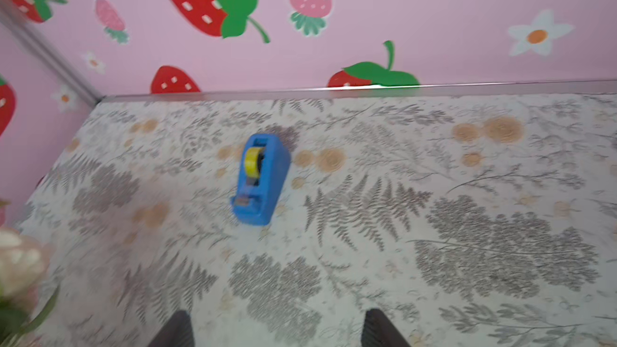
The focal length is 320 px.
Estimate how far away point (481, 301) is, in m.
0.308
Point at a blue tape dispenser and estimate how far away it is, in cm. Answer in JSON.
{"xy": [265, 154], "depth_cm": 44.4}
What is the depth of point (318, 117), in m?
0.516
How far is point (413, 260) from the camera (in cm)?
34.9
